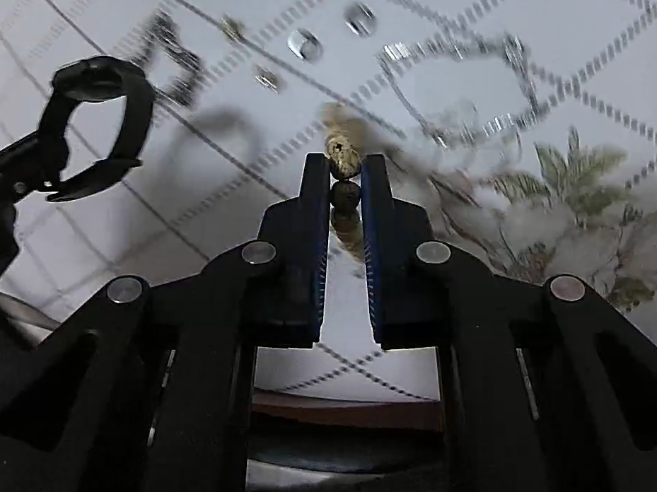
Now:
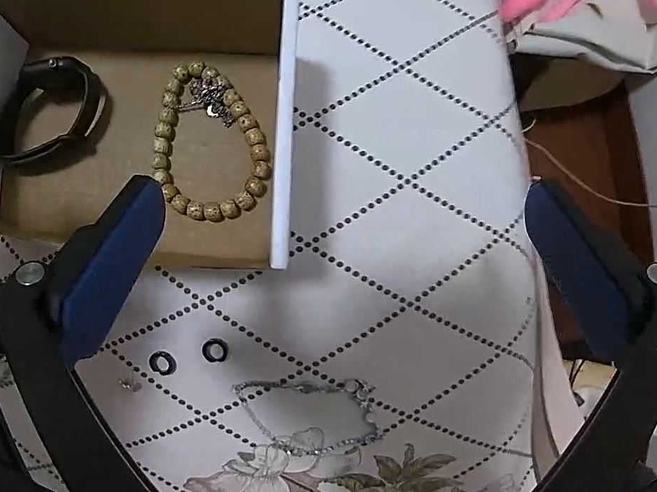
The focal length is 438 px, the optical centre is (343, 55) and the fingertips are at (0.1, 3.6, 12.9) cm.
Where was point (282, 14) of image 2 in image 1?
out of view
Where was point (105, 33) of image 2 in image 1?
out of view
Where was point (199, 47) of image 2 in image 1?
out of view
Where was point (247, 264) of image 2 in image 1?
out of view
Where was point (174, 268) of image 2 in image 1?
out of view
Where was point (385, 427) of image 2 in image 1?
[545, 102]
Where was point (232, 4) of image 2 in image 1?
out of view
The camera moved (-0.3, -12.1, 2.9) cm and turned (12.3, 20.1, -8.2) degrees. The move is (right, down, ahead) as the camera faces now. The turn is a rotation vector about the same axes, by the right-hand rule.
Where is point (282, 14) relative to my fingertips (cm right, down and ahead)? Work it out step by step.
Same point in image 1: out of view, so can't triangulate
Estimated depth: about 20.4 cm
Right of the camera = (x - centre x) * depth / focal length = (282 - 343) * 20.4 / 438 = -2.8 cm
Down from the camera = (y - centre y) * depth / focal length = (14 - 55) * 20.4 / 438 = -1.9 cm
From the fingertips = (right, down, depth) - fingertips = (-2.8, -1.9, 20.4) - (0.1, 3.6, 12.9) = (-2.9, -5.5, 7.5) cm
Between the fingers? no
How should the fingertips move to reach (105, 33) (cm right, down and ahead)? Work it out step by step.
Same point in image 1: out of view, so can't triangulate
Estimated depth: about 21.3 cm
Right of the camera: about -12.9 cm
Down from the camera: about -1.2 cm
From the fingertips = (right, down, depth) - fingertips = (-12.9, -1.2, 21.3) - (0.1, 3.6, 12.9) = (-13.0, -4.8, 8.4) cm
Between the fingers? no
